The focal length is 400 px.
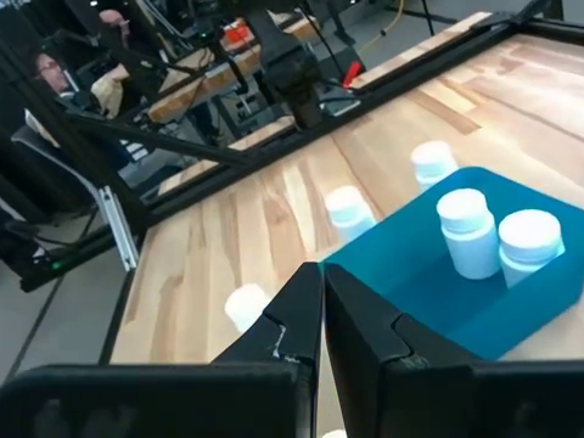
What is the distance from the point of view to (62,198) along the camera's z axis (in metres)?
3.266

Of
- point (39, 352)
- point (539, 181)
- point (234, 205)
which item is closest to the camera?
point (539, 181)

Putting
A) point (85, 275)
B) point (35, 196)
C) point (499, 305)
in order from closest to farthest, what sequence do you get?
point (499, 305)
point (85, 275)
point (35, 196)

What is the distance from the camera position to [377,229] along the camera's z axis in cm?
33.8

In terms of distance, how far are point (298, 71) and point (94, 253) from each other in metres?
0.506

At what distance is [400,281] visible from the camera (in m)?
0.370

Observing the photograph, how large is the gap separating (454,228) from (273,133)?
21.01 inches

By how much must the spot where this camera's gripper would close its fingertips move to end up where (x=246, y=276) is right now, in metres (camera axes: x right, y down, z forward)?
(-0.066, 0.053, 0.380)

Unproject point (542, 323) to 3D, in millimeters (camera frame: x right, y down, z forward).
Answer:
(177, 74, 279)

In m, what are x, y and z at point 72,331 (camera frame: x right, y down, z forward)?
(-1.239, 0.634, 2.216)

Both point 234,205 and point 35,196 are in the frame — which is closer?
point 234,205

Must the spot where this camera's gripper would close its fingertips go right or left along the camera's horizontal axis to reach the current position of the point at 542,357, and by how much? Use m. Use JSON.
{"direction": "right", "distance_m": 0.160}

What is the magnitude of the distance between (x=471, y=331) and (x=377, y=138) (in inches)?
16.00

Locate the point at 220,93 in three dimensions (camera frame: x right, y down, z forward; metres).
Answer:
(-0.297, -0.525, 1.646)

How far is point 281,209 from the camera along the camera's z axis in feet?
1.878

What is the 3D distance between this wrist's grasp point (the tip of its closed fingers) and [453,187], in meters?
0.280

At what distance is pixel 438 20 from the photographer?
3.247 meters

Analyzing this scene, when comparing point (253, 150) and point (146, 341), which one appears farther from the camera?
point (253, 150)

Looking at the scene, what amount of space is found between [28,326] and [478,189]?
9.632 ft

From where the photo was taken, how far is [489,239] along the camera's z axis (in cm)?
30.7

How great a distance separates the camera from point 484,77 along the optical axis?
1.953ft

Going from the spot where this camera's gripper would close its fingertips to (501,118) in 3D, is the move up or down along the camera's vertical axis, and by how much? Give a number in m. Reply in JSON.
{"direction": "up", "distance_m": 0.144}

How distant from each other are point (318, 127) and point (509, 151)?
0.325 metres

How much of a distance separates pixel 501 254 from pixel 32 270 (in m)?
0.802

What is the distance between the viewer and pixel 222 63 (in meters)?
1.655

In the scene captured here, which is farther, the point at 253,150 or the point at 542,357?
the point at 253,150

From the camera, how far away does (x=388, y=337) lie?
6.6 cm
